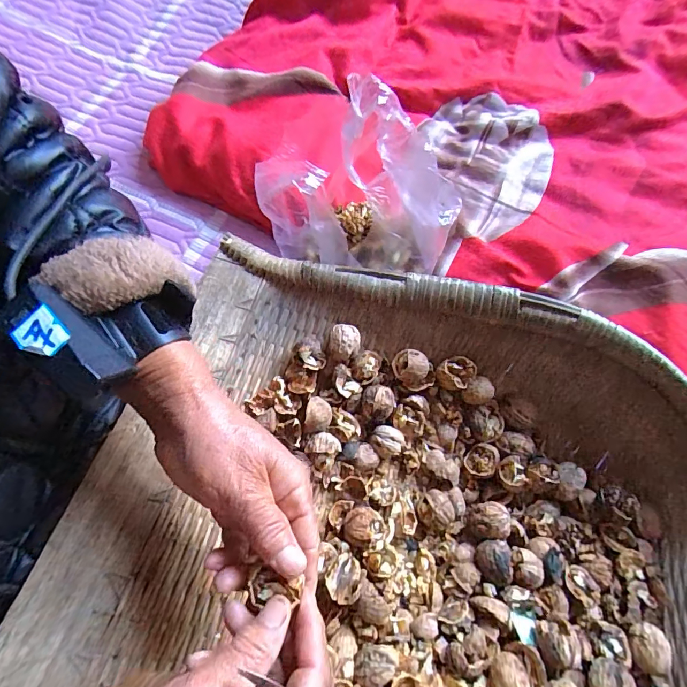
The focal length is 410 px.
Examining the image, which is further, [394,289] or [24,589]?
[394,289]

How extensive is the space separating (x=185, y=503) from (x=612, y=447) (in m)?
0.409

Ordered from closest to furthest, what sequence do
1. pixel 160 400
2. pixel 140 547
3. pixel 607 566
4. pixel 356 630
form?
pixel 160 400 < pixel 140 547 < pixel 356 630 < pixel 607 566

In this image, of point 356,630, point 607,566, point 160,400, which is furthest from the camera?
point 607,566

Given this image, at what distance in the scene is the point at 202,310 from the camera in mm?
371

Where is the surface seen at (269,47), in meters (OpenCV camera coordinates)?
(-0.106, -0.422, 0.587)

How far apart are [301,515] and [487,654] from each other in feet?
0.690

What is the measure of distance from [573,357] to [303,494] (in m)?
0.288

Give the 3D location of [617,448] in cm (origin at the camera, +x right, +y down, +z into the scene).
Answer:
(27.8, 10.6, 41.8)

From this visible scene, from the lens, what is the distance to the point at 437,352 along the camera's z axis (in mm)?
412

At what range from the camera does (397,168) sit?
14.81 inches

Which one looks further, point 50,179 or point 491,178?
point 491,178

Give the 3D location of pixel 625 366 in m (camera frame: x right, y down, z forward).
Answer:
(0.254, 0.021, 0.371)

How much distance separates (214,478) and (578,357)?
1.102 ft

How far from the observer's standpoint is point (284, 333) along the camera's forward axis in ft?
1.307

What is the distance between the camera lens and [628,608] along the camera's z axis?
13.65 inches

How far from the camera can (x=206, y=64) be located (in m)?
0.565

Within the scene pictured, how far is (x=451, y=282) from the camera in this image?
1.256 ft

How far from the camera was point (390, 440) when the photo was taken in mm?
374

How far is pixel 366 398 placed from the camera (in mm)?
379

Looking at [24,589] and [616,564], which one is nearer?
[24,589]

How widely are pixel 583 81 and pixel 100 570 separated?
2.419 feet

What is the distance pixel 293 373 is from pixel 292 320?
0.056m
